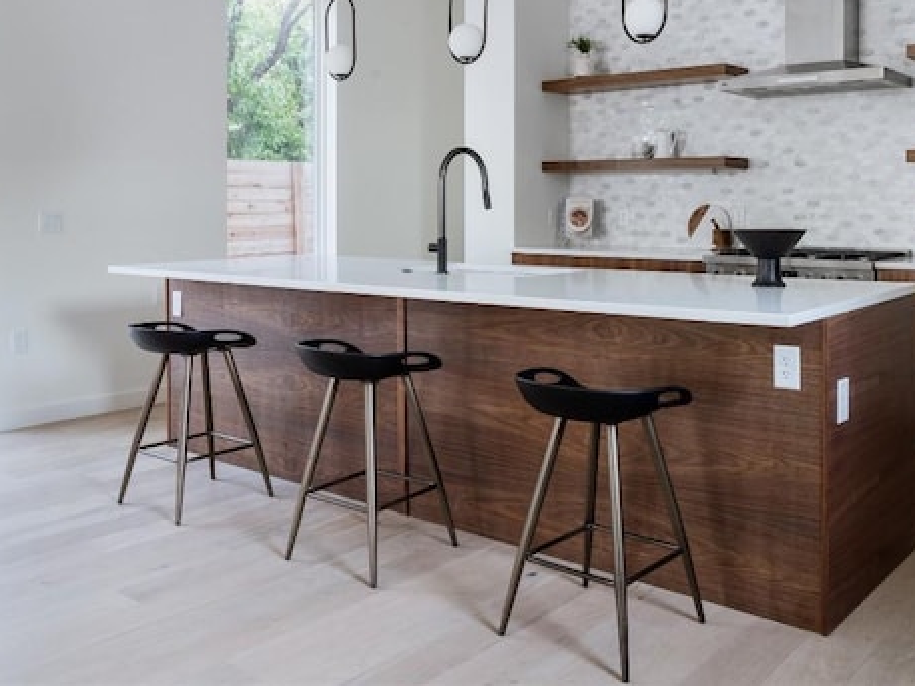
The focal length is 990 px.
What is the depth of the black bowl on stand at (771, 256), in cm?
293.8
